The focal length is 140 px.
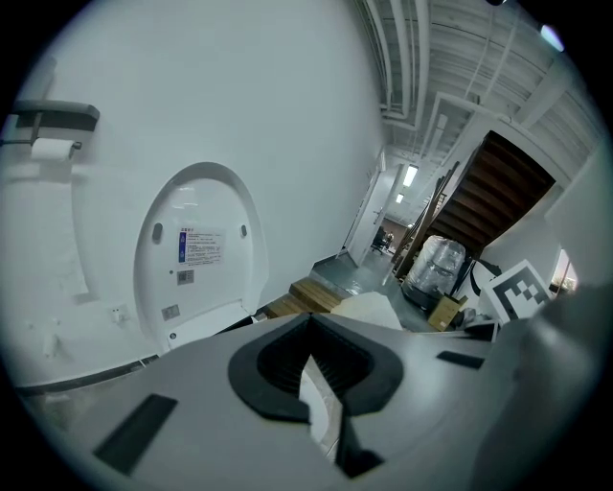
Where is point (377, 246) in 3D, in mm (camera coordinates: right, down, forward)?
(2468, 95, 4740)

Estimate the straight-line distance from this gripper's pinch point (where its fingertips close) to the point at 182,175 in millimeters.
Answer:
383

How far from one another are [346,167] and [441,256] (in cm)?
178.1

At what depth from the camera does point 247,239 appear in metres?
0.487

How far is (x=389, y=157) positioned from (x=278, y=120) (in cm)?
302.0

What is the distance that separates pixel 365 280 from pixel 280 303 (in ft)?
4.336

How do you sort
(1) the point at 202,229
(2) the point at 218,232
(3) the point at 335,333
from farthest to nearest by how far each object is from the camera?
(2) the point at 218,232
(1) the point at 202,229
(3) the point at 335,333

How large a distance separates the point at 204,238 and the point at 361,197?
7.220 ft

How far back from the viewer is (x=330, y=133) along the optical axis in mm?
840

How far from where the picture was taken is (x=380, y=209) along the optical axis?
2.333 meters

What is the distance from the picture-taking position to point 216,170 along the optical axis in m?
0.317

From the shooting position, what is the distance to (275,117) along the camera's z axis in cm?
48.8

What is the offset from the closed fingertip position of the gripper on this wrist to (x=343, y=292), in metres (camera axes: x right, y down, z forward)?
(0.388, 0.478, 1.393)

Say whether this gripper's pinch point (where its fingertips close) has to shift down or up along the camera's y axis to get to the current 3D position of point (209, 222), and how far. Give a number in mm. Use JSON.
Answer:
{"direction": "up", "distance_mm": 115}

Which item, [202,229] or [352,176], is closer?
[202,229]

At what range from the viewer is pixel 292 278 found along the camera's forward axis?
1375mm

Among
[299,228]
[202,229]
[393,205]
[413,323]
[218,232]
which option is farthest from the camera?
[393,205]

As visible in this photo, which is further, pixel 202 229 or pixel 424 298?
pixel 424 298

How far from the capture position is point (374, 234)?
2.410 metres

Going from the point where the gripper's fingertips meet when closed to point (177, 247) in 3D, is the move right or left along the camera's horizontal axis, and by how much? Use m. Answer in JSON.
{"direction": "left", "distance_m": 0.331}

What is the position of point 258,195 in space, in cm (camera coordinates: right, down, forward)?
(-22.9, -23.0, 64.0)

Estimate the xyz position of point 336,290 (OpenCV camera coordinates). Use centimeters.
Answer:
(32.7, 50.6, 153.6)

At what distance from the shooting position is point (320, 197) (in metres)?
1.110

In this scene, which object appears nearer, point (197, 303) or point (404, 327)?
point (197, 303)

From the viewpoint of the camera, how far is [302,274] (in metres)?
1.529

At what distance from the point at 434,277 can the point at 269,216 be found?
2.235 meters

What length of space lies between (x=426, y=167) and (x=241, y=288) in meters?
3.903
